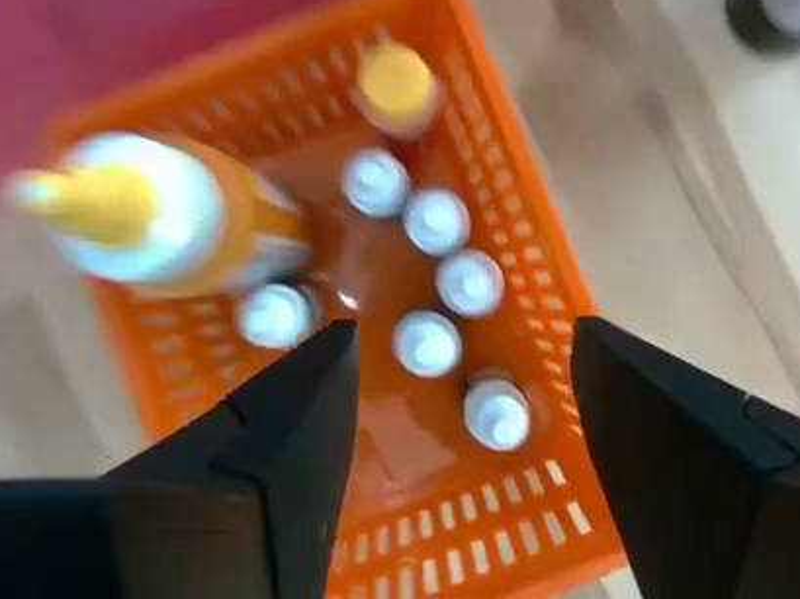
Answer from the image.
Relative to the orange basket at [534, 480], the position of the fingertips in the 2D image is higher.
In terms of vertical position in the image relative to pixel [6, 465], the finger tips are further up.
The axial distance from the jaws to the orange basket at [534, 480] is 2.3in.
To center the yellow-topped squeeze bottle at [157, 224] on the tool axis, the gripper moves 2.2in to the left and 0.8in up.
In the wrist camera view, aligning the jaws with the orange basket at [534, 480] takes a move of 1.0in to the right and 3.2in down.
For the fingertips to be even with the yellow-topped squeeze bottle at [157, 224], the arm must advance 0.4in.
